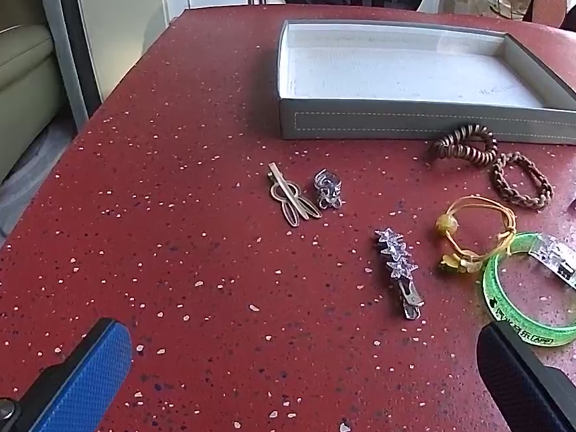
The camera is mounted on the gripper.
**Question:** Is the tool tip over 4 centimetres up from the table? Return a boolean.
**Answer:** True

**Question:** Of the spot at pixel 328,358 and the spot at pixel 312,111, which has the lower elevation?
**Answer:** The spot at pixel 328,358

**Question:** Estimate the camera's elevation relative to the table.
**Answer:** 18.4 centimetres

